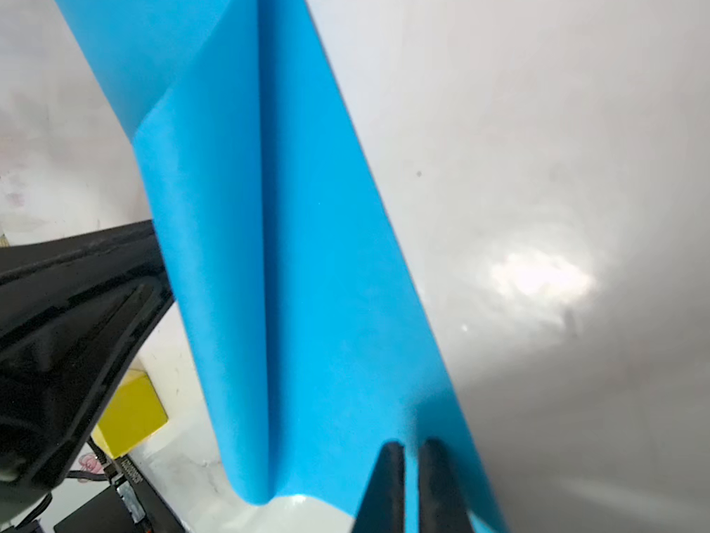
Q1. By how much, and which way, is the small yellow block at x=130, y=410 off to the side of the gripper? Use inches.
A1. Left 5.7 inches

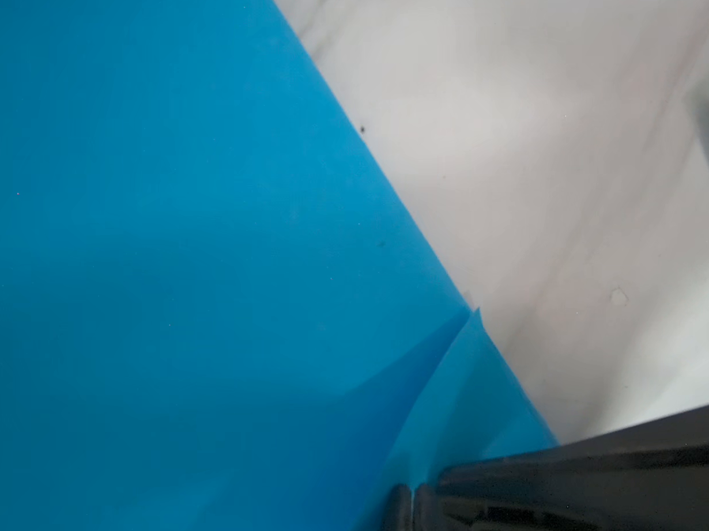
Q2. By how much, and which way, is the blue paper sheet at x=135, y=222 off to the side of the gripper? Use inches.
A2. Left 2.1 inches

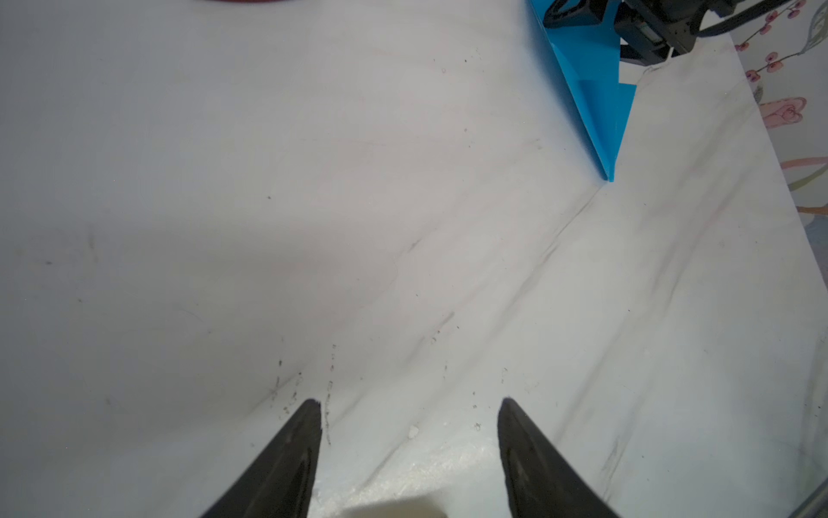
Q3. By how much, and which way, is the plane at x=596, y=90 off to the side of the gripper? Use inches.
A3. Right 7.4 inches

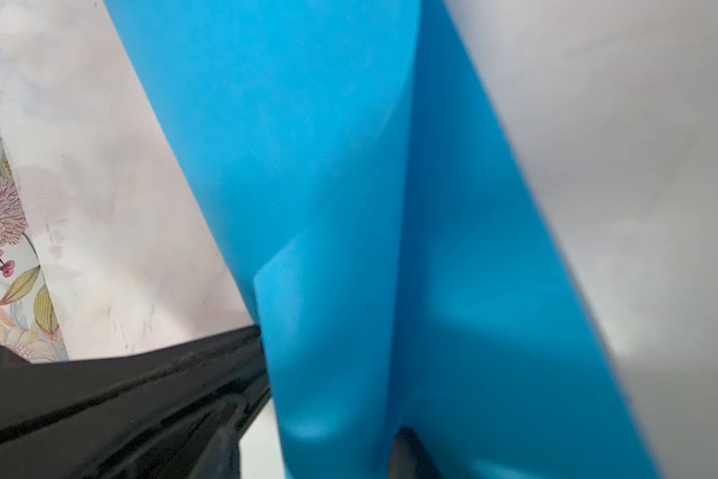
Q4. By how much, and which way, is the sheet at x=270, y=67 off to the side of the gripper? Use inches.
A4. Left 0.2 inches

